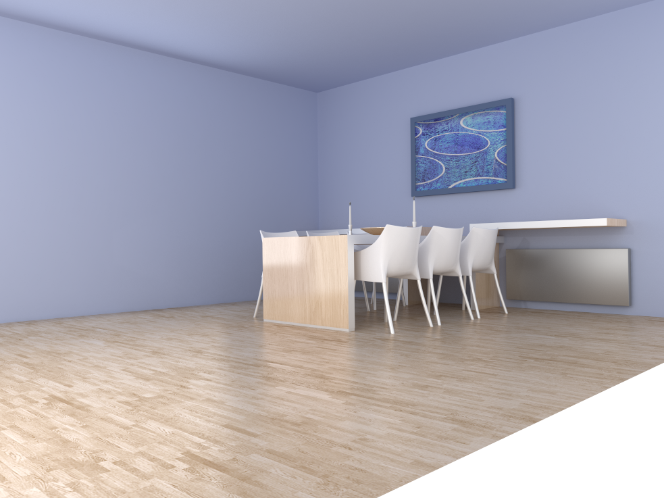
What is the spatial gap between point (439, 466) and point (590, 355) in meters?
2.03

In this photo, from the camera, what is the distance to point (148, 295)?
6.24 metres

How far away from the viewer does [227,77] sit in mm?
6977

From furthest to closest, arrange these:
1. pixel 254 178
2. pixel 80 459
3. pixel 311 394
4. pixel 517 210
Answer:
pixel 254 178 > pixel 517 210 > pixel 311 394 > pixel 80 459

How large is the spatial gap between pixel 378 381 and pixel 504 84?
4.30 meters

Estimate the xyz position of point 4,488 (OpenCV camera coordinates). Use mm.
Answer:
(-867, 634, 1583)

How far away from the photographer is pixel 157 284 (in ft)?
20.7

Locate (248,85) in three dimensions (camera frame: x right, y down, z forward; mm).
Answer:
(-1006, -1963, 7185)

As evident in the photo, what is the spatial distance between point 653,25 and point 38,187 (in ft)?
18.4

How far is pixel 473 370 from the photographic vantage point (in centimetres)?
301

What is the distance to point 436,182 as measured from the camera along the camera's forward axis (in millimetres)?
6602

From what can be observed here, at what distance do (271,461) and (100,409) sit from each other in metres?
0.94

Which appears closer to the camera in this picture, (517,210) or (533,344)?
(533,344)

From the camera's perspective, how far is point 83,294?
18.9 ft

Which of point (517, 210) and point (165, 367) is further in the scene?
point (517, 210)

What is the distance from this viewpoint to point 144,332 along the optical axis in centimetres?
452

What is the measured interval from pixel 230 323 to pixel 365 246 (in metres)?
2.00

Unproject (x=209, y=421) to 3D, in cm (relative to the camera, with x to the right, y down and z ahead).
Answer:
(-45, 63, 218)

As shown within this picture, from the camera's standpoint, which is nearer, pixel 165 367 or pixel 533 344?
pixel 165 367

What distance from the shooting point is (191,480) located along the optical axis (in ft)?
5.33

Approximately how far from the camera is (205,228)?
22.1ft

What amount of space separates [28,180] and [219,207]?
2.08m

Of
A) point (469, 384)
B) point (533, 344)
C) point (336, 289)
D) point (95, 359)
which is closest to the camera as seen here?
point (469, 384)
